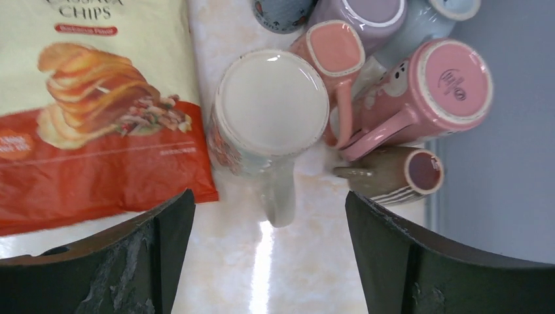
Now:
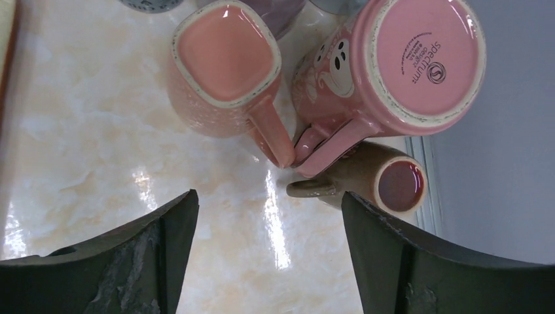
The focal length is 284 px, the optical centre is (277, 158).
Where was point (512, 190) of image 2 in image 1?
[509, 227]
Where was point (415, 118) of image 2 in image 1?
[445, 113]
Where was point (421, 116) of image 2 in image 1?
[449, 114]
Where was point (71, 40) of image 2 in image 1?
[219, 32]
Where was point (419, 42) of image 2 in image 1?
[451, 73]
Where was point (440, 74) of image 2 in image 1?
[462, 95]
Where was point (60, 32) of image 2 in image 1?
[215, 26]
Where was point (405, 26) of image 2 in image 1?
[444, 61]
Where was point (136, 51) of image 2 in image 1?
[255, 50]
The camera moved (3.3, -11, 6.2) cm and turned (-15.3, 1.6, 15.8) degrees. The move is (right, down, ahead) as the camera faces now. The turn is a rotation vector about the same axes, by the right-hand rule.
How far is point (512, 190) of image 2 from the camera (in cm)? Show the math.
In image 1: (509, 227)
Lens distortion: small
With the camera's turn undone = (509, 227) rotated by (15.3, -1.6, -15.8) degrees = (496, 87)
Parallax in y = 87 − 190 = -103 px
Pixels from centre = 87 − 158 = -71 px
Depth = (focal length × move down − pixels from centre × move ahead) / parallax = (284 × (-11) − (-71) × 6.2) / (-103) = (-3124 − (-440.2)) / (-103) = -2683.8 / (-103) = 26.1 cm
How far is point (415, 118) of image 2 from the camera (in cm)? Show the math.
In image 1: (445, 113)
Lens distortion: small
With the camera's turn undone = (445, 113) rotated by (15.3, -1.6, -15.8) degrees = (421, -17)
Parallax in y = -17 − 118 = -135 px
Pixels from centre = -17 − 158 = -175 px
Depth = (focal length × move down − pixels from centre × move ahead) / parallax = (284 × (-11) − (-175) × 6.2) / (-135) = (-3124 − (-1085)) / (-135) = -2039 / (-135) = 15.1 cm
